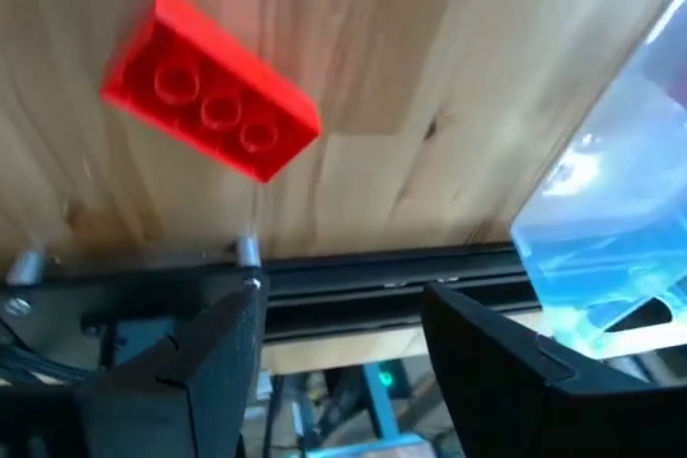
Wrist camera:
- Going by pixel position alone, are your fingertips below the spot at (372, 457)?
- no
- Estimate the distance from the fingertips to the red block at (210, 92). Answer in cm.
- 7.3 cm
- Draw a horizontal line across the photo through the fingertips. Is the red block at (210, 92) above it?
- yes
